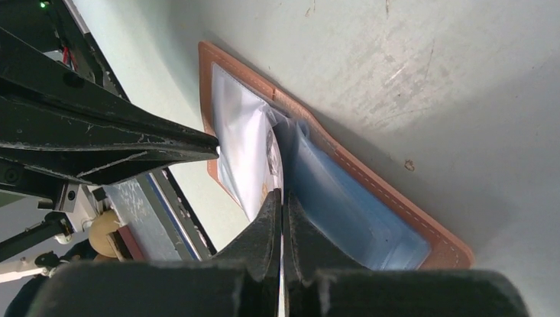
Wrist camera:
- Point 474,149 is how far from the camera in inches? Roughly is fine. Just the number.
= 4
- If I'm looking through this camera, how far away is point 503,163 in inches? Roughly is fine. Just the number.
= 4
- How much more remote from the camera is point 167,27 than point 370,39 in inches? Roughly is fine. Just the number.
= 4
- How far is point 474,149 to point 529,225 in inches? Roughly is fine. Just the number.
= 1
- I want to know how far point 420,198 is from the camera. (in inches) Roughly is fine. Just the number.
= 5
- Please compute the straight-line distance between point 425,134 and point 503,163. (in inches) Roughly is fine. Just the number.
= 1
- Measure point 370,39 to point 167,27, straight line. (in inches) Roughly is fine. Just the number.
= 6
- Check whether the distance from the camera to point 529,225 exceeds 8 inches. True or false?
= false
